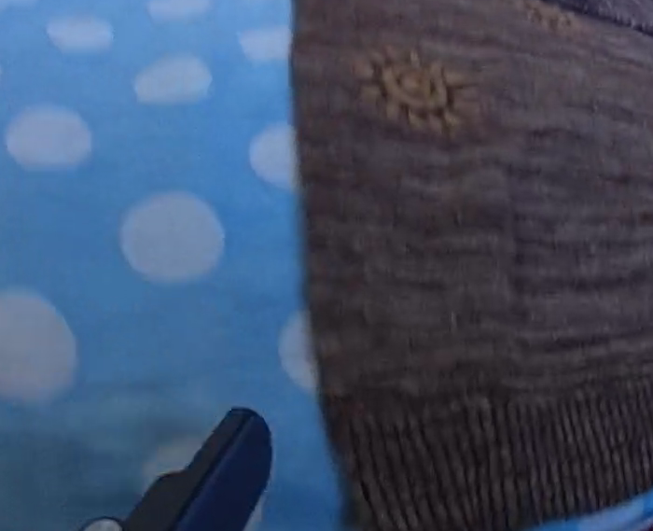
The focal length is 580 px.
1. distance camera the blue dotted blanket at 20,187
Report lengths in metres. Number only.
0.16
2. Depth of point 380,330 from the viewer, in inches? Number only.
7
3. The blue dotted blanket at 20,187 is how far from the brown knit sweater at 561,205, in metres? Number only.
0.20
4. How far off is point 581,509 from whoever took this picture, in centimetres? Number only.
16
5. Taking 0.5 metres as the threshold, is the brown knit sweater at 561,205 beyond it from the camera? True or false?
False
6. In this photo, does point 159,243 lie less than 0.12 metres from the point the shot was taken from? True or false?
False
